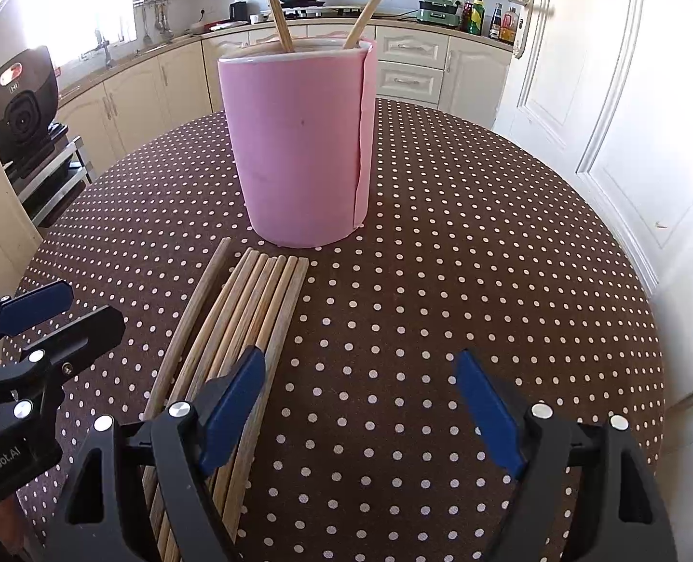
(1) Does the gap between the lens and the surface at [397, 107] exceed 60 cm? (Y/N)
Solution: N
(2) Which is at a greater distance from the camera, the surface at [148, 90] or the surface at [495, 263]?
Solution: My answer is the surface at [148, 90].
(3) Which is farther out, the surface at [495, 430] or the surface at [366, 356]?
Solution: The surface at [366, 356] is further.
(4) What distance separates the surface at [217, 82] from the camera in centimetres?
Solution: I'd say 157.5 cm.
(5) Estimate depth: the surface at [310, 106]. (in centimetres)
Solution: 10.9 cm from the camera.
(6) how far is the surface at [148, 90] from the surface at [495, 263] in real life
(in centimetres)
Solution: Around 188.3 cm.
